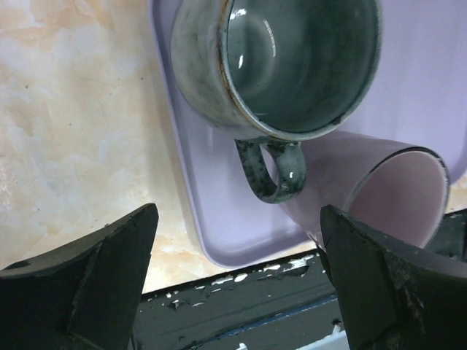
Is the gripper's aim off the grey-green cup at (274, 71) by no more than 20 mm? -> No
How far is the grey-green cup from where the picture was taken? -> 189 mm
